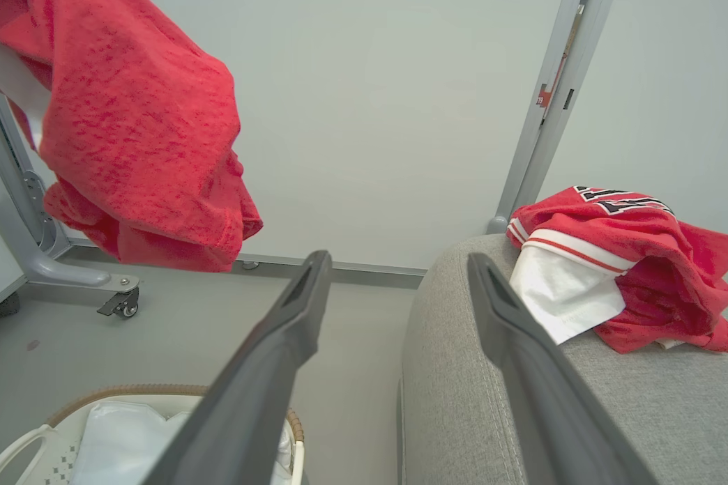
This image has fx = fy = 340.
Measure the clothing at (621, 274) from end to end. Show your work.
Actual size ≈ 13.7 cm
Edges: (617, 350), (627, 191)
Size in the image = √((627 - 617)² + (350 - 191)²) = 159 px
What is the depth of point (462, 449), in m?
0.255
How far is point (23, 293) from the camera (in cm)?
70.1
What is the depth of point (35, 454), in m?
0.351
